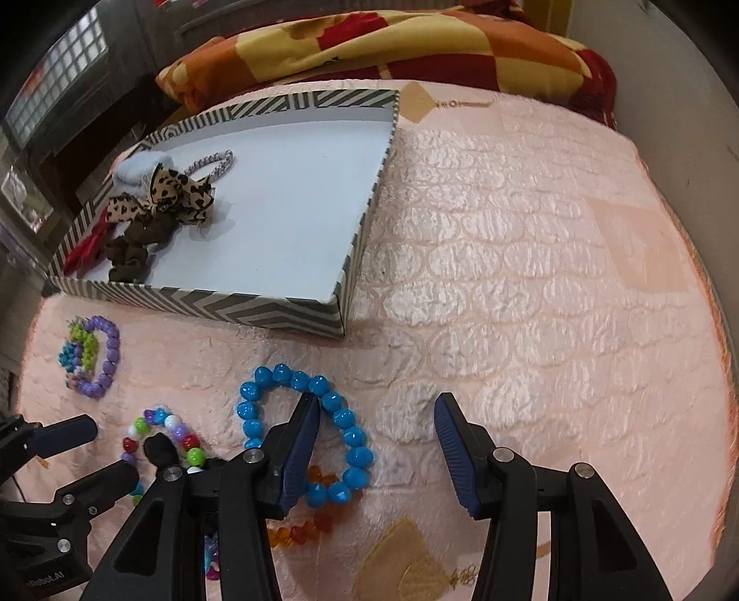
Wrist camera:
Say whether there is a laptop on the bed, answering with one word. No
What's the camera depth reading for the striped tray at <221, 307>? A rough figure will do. 114 millimetres
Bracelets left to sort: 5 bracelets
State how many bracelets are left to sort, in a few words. 5 bracelets
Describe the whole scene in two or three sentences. Black gripper jaws reach over a quilted pale pink cover with several beaded bracelets lying on it. A shallow box with a zigzag-patterned rim holds a few hair accessories, including a leopard-print bow. Behind it is a folded blanket in red, orange and yellow.
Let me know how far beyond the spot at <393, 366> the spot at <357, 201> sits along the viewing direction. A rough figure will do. 40 millimetres
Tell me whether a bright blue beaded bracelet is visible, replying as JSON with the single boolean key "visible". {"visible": true}
